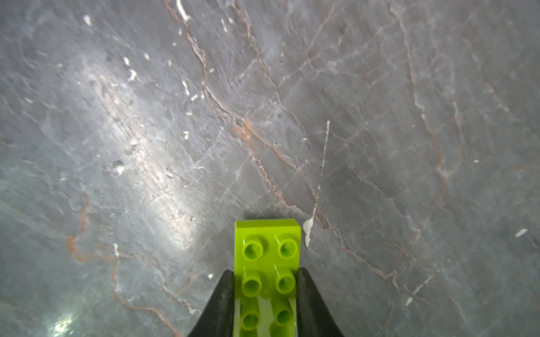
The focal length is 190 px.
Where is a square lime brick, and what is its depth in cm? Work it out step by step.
Pixel: (267, 240)
Edges: (234, 277), (296, 278)
Span in pixels = √((296 − 234)² + (278 − 277)²) = 62 px
Physical span ≈ 2.9 cm
Depth = focal length × physical span ÷ span in pixels = 190 × 2.9 ÷ 62 = 8.9 cm
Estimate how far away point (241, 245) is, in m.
0.087
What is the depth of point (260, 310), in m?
0.089
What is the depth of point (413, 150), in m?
0.112
